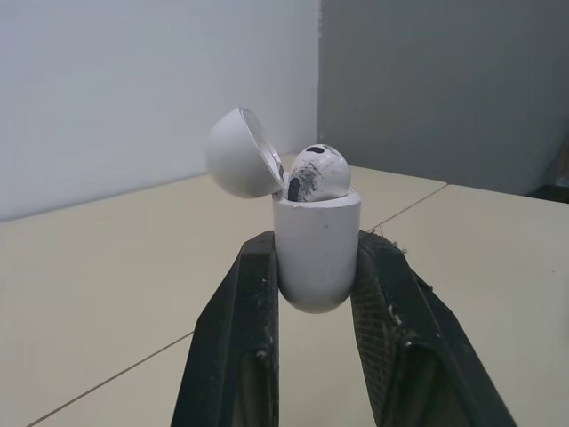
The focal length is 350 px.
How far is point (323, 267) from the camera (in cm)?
7.5
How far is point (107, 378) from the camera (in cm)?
23.3
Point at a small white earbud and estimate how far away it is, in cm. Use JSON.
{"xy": [318, 178], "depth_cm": 7.6}
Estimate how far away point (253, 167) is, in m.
0.07
